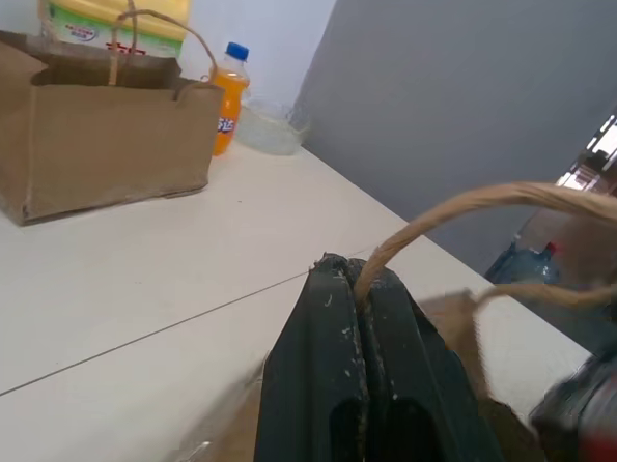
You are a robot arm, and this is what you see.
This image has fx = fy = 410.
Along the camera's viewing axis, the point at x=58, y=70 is 0.355 m out.
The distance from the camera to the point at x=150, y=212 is 0.437 m.
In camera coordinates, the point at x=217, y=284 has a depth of 0.381 m.
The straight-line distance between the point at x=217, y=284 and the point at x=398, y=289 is 0.324 m.
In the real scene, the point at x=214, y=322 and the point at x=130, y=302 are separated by 0.067 m, point to point.
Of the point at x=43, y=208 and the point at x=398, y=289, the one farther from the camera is the point at x=43, y=208.
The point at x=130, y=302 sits 0.324 m from the camera.
